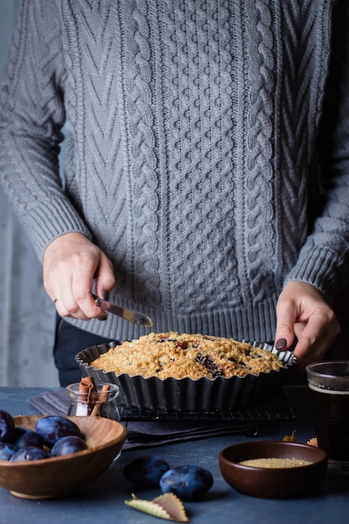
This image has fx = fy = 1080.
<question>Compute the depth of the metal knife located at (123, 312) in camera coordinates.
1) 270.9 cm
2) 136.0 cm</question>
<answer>2</answer>
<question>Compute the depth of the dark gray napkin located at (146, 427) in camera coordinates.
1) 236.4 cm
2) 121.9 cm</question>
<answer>2</answer>
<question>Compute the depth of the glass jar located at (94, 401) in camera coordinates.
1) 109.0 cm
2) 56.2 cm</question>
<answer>1</answer>
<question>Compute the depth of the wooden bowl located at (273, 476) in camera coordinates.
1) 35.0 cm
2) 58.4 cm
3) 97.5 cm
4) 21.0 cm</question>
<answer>3</answer>
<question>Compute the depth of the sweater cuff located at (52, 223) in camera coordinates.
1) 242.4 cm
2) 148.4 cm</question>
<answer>2</answer>
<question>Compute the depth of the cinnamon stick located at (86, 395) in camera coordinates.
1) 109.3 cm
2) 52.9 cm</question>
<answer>1</answer>
